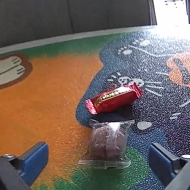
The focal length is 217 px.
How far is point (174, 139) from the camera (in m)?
0.226
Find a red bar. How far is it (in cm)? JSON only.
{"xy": [114, 98], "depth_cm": 26.6}
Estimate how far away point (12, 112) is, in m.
0.320
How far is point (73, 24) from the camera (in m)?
0.632
